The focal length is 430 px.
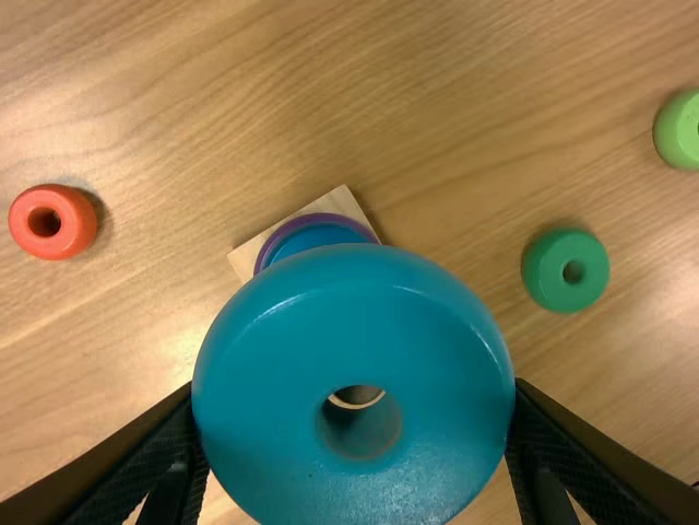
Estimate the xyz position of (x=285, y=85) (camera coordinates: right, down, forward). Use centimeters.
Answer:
(-4.2, -10.8, 26.5)

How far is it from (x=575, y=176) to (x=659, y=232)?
80 mm

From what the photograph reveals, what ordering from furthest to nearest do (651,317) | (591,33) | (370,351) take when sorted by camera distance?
(651,317) → (591,33) → (370,351)

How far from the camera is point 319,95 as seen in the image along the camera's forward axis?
0.879 ft

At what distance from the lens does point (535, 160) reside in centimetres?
29.2

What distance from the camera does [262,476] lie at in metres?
0.08

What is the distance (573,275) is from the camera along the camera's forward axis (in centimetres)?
28.8

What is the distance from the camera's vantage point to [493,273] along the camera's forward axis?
0.971 ft

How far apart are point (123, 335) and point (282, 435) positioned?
0.23 m

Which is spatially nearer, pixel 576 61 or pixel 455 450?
pixel 455 450

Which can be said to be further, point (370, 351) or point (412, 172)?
point (412, 172)

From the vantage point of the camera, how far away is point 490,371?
0.08 m

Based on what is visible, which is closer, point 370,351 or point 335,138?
point 370,351

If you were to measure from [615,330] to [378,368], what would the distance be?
0.31 meters

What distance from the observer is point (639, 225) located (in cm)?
30.8

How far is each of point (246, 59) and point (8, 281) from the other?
0.646 feet

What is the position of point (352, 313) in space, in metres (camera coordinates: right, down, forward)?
(0.000, 0.009, 0.073)

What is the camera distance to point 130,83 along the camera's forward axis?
0.25 meters

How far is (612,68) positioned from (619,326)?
0.603ft

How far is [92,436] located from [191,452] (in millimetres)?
255

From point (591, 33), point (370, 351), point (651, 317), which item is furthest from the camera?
point (651, 317)

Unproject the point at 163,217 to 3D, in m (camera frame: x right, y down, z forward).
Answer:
(-0.117, -0.027, 0.263)

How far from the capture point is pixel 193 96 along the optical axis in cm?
25.8
